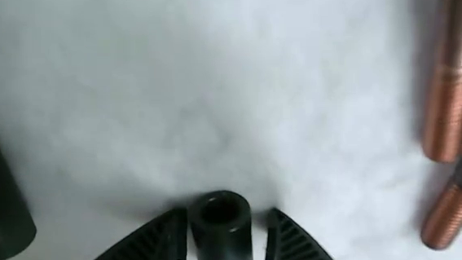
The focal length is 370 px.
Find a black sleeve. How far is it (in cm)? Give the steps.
Pixel: (223, 257)
Edges: (197, 253), (251, 241)
Apparent size = sqrt((251 - 197)^2 + (253 - 241)^2) = 55 px
Real size: about 1.8 cm
Distance = focal length * real size / apparent size = 370 * 1.8 / 55 = 12.1 cm
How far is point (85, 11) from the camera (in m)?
0.082
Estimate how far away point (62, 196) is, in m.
0.115
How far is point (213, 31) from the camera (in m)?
0.086
